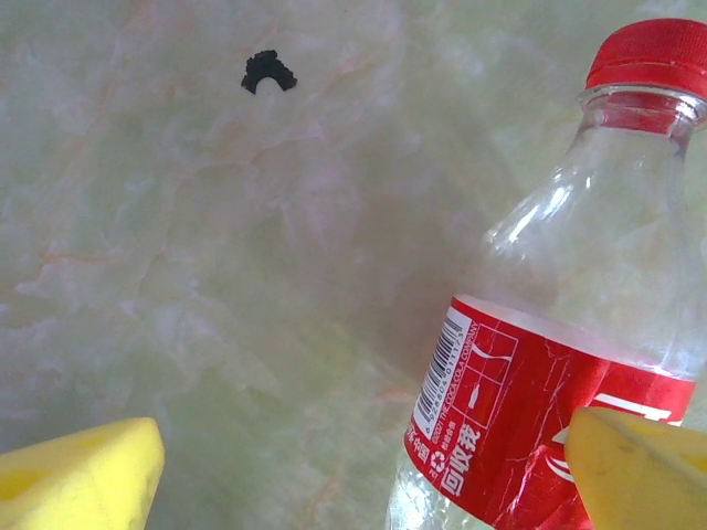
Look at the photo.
At what distance from the camera does point [220, 89] appear? Give it in centimeters.
Around 16.7 cm.

From this vantage point, how far off is point [140, 120]? Give it in centimeters.
Around 17.4 cm.

From where the camera sits, does point [494, 467] lie nearer than point [424, 322]? Write 1 for yes and 0 for no.
1

Which is at less depth: point [619, 269] or point [201, 406]?
Point [619, 269].

Q: distance between point [619, 269] and point [220, 89]? Give it in centimeters.
Around 16.1 cm.

Estimate how far from the lens point [278, 188] is. Give it in centimeters.
Around 16.5 cm.

